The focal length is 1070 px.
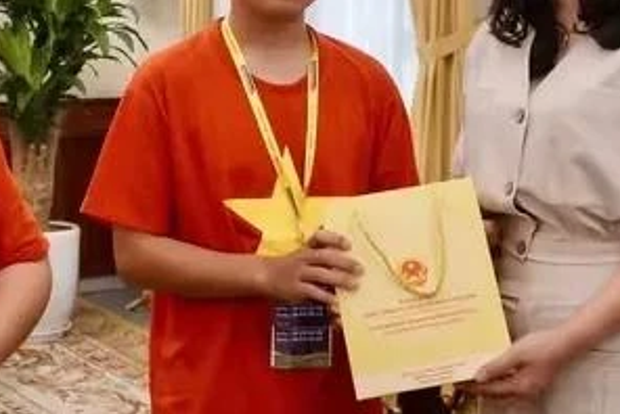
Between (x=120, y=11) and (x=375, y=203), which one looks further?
(x=120, y=11)

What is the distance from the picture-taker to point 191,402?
1299 millimetres

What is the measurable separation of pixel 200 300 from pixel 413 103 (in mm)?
2242

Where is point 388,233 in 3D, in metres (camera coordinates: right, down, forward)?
(0.09, 0.03, 1.23)

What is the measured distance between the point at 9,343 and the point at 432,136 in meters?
2.29

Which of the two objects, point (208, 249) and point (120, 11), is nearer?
point (208, 249)

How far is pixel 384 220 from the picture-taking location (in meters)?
1.23

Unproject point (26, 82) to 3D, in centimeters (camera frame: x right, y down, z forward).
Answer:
(-116, -51, 430)

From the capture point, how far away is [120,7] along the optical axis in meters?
4.63

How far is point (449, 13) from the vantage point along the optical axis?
3264mm

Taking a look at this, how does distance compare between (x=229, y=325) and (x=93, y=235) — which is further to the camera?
(x=93, y=235)

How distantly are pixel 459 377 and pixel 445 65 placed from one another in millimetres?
2172

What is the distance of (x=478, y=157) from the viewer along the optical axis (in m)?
1.30

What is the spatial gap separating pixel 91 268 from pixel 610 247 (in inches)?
168

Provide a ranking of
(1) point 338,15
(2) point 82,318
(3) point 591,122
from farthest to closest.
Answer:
(2) point 82,318 > (1) point 338,15 > (3) point 591,122

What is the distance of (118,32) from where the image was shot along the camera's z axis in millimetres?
4734

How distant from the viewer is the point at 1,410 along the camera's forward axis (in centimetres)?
354

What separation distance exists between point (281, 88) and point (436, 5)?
205cm

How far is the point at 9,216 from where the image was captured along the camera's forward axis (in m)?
1.24

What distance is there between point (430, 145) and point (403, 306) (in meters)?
2.13

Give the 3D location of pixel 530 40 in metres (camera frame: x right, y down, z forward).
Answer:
(0.27, -0.20, 1.29)

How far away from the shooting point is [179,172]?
130 centimetres

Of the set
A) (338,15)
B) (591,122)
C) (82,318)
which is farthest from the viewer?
(82,318)
